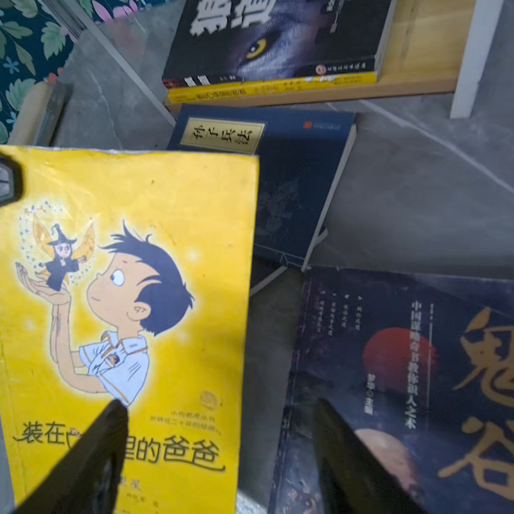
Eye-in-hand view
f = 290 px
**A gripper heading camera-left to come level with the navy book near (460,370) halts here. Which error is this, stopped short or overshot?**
overshot

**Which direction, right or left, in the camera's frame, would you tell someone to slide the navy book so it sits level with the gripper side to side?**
left

